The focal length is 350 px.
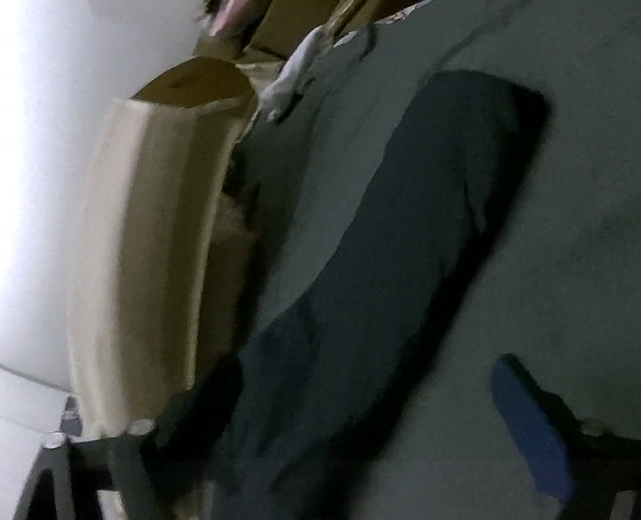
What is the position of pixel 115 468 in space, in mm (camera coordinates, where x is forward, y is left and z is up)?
(58, 49, -48)

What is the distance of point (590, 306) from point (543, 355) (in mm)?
32

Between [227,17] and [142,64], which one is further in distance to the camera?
[142,64]

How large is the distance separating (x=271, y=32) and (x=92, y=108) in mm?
978

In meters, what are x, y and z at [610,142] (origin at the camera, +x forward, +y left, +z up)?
(0.116, -0.140, 0.058)

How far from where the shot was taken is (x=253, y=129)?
4.035 ft

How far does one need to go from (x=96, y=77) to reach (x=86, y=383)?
4.484ft

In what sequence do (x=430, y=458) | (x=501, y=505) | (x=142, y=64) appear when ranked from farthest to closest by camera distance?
(x=142, y=64) → (x=430, y=458) → (x=501, y=505)

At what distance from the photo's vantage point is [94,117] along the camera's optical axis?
1.31m

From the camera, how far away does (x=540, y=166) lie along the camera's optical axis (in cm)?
15.6

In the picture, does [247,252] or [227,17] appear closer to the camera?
[247,252]

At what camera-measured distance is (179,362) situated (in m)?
0.63

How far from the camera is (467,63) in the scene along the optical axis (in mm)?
235

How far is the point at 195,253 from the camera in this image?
1.877 ft

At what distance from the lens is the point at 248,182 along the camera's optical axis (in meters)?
0.94

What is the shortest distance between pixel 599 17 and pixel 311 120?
511mm

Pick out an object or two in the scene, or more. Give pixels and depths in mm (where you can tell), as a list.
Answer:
- grey-green sheet (639, 144): 101 mm
- dark garment (403, 245)
- pale panel (150, 245): 553 mm

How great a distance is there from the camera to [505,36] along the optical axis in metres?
0.20
